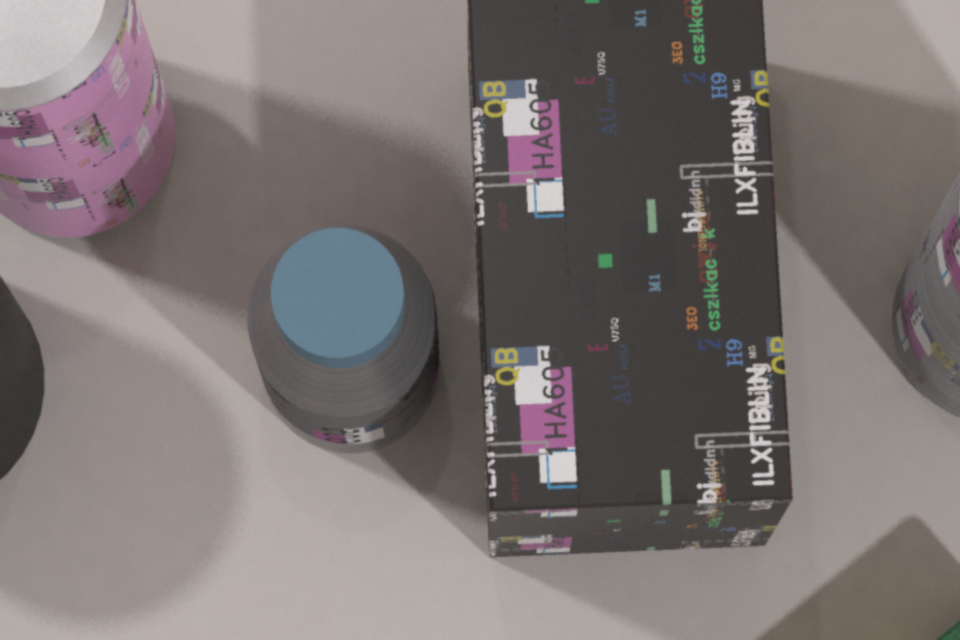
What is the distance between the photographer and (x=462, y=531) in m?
0.877

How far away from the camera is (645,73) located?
2.681ft

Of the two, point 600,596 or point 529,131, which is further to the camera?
point 600,596

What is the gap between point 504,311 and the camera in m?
0.806

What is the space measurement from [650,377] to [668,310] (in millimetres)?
16

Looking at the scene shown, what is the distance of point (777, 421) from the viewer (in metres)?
0.801

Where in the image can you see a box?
(627, 276)

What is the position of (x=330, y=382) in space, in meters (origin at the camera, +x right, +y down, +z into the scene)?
(-0.034, 0.014, 0.811)

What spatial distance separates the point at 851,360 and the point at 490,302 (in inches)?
4.78

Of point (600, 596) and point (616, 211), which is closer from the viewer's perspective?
point (616, 211)

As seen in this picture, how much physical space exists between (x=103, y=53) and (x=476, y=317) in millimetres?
157

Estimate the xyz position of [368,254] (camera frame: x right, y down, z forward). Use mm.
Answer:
(-25, -15, 798)

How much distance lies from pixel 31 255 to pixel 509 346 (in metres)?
0.150

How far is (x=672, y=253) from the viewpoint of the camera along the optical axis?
809 mm

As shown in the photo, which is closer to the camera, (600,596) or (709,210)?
(709,210)

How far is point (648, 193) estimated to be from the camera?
0.811 metres

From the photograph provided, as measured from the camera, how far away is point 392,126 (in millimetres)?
898

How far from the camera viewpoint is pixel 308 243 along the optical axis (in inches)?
31.45
